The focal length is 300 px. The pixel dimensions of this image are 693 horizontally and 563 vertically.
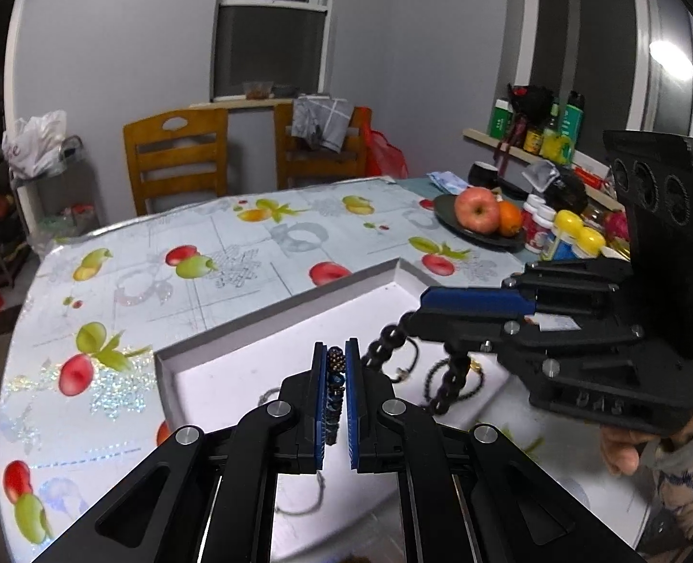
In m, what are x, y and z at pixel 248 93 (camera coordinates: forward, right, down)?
(1.023, -0.409, -0.796)

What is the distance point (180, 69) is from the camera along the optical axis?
2.611ft

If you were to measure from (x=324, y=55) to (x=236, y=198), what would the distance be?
1.078 metres

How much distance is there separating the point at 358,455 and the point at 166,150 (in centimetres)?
118.8

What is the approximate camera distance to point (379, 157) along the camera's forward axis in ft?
3.975

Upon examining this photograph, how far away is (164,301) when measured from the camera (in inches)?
12.10

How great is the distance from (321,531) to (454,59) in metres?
1.412

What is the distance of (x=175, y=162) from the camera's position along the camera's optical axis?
91.9 cm

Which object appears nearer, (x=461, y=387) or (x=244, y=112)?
(x=461, y=387)

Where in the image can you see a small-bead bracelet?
(335, 369)

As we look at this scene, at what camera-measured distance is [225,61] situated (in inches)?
36.91

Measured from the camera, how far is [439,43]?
0.938 metres

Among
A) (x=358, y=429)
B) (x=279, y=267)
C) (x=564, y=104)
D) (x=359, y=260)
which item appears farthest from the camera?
(x=564, y=104)

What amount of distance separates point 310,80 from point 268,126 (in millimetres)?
333

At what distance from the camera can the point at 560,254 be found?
448mm

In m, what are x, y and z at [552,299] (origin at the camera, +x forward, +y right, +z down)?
(0.133, 0.112, 0.010)

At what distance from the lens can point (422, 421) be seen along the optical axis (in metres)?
0.074
